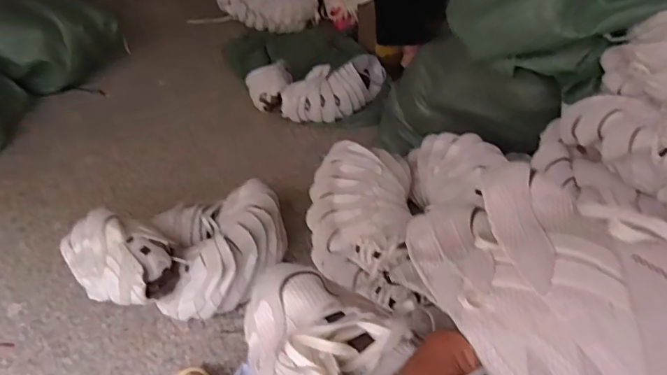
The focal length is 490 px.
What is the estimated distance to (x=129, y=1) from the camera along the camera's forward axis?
83.22 inches

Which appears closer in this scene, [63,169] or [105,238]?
[105,238]

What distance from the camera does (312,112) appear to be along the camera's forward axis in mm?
1550

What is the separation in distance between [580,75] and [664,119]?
6.45 inches

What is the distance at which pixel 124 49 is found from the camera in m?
1.872

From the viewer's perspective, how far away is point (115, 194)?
4.417 feet

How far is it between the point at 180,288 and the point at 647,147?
0.860 m

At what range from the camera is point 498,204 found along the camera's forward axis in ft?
1.083

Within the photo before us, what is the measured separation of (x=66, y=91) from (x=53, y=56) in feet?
0.498

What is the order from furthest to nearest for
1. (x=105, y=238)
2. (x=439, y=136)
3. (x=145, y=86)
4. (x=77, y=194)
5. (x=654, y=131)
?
(x=145, y=86) → (x=77, y=194) → (x=439, y=136) → (x=105, y=238) → (x=654, y=131)

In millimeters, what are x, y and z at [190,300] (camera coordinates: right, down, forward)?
(-287, 226, 983)

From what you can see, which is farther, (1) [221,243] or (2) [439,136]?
(2) [439,136]

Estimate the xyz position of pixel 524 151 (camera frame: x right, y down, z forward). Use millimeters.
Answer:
(435, -82, 1114)

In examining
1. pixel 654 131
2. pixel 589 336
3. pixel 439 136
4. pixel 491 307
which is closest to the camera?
pixel 589 336

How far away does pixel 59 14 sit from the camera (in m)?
1.587

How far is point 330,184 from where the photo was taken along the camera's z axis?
995mm

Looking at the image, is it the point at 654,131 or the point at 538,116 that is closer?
the point at 654,131

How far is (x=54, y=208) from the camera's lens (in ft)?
4.190

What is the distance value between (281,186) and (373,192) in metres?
0.465

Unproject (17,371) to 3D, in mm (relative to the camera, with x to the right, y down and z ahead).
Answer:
(-618, 361, 959)

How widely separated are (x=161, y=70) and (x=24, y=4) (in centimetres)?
48.7

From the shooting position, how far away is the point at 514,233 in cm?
31.1

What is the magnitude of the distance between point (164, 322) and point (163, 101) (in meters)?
0.910
